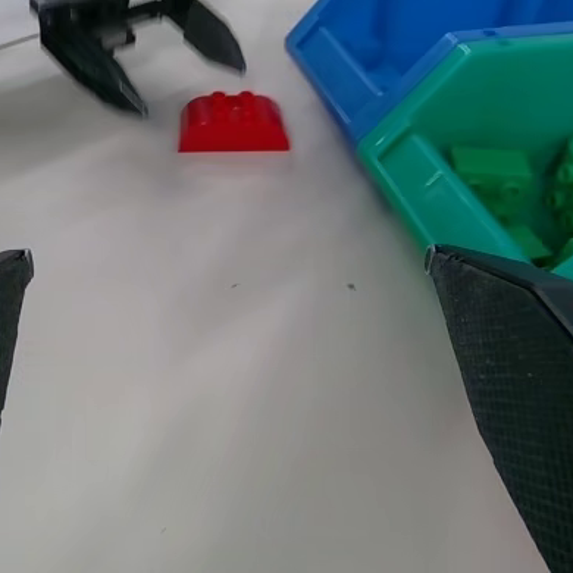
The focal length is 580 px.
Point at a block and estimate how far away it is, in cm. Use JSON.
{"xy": [234, 121], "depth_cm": 32.0}
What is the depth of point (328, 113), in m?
0.37
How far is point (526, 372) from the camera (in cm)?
7.4
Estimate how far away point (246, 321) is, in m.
0.25
